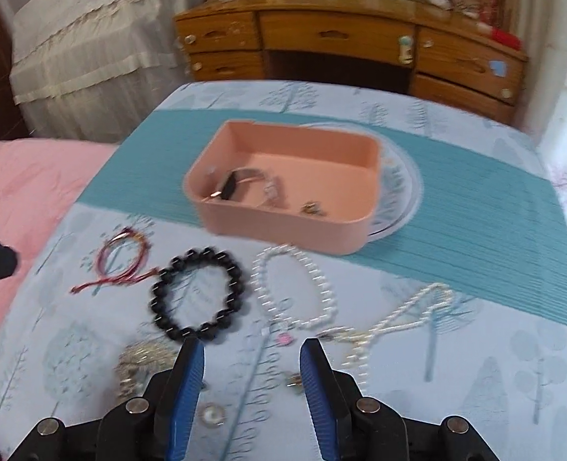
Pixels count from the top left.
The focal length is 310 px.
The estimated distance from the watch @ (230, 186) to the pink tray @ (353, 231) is 5.7 in.
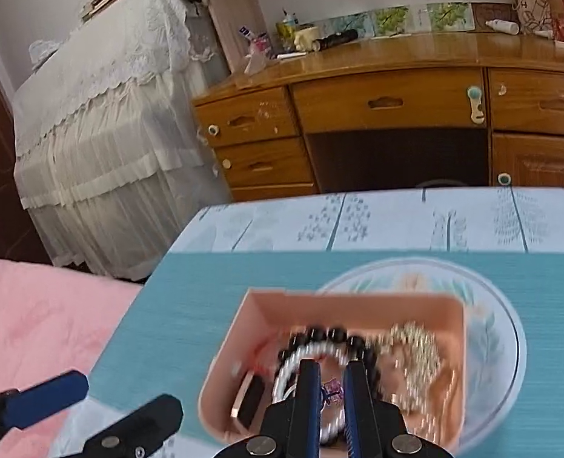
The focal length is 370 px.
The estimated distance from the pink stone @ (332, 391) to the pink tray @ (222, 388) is 3.3 in.
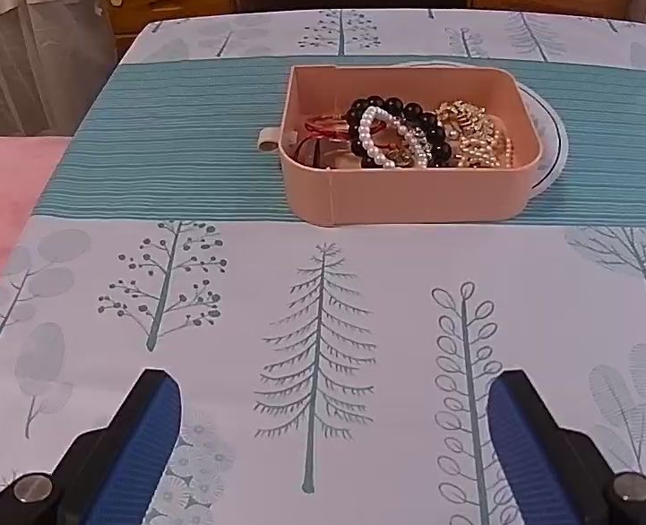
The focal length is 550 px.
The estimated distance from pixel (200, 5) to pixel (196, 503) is 44.1 in.
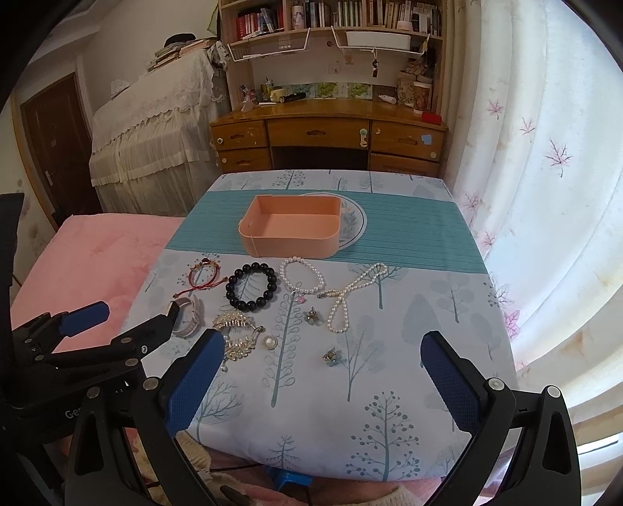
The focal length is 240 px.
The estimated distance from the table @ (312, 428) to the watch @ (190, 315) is 10.0 in.
